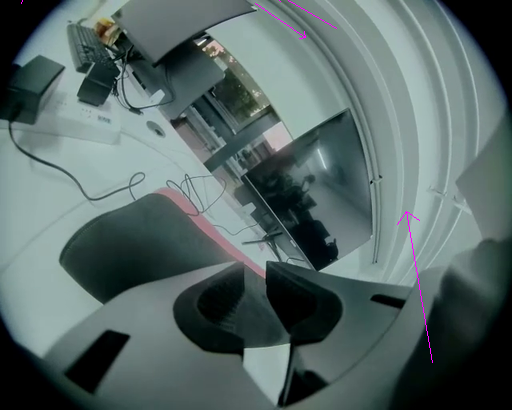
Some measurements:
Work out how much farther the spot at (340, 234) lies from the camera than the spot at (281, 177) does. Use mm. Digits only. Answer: 128
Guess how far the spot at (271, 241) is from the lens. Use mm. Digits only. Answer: 523
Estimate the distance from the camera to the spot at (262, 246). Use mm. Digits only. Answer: 461
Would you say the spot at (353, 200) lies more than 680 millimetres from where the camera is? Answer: nope
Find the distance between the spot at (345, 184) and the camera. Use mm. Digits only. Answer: 344
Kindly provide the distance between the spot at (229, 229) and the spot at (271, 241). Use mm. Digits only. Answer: 256
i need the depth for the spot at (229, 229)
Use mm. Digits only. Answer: 332
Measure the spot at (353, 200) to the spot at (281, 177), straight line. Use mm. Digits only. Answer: 299
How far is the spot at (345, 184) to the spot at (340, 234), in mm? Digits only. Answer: 234
